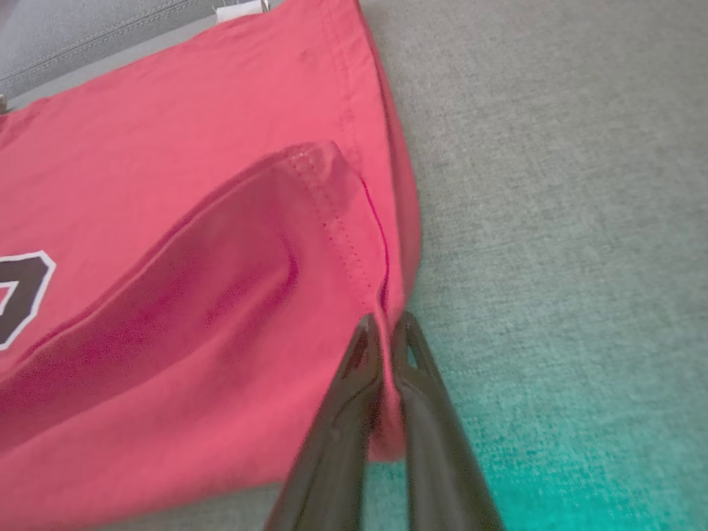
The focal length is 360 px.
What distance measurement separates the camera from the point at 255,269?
0.116 m

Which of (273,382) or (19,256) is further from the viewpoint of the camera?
(19,256)

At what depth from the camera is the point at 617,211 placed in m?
0.104

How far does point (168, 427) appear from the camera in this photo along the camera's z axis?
10.6 centimetres

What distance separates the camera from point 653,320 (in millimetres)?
87

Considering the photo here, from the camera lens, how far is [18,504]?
0.105 m

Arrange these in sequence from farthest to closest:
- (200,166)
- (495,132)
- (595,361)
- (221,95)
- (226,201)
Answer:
(221,95) > (200,166) > (495,132) > (226,201) > (595,361)

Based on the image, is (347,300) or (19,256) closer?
(347,300)

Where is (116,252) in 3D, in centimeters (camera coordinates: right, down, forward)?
(-8.8, -0.5, 14.2)

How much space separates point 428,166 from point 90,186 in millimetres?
149

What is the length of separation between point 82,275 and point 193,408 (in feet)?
0.243

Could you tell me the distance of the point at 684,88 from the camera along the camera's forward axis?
4.76 inches

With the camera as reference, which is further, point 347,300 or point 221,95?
point 221,95

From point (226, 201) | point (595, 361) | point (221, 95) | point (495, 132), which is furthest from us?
point (221, 95)

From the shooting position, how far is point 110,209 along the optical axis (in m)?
0.158

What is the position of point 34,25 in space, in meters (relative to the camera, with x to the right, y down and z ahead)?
(-0.369, -0.277, 0.445)

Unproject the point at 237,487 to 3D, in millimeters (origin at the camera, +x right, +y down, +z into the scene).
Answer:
(-32, 60, 95)

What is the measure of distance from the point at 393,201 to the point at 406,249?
0.055 ft

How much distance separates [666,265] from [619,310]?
2.0cm

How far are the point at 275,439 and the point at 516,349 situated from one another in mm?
69

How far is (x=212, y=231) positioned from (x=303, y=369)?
4.8cm

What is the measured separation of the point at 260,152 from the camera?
0.150 m

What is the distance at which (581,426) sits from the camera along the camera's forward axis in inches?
3.18
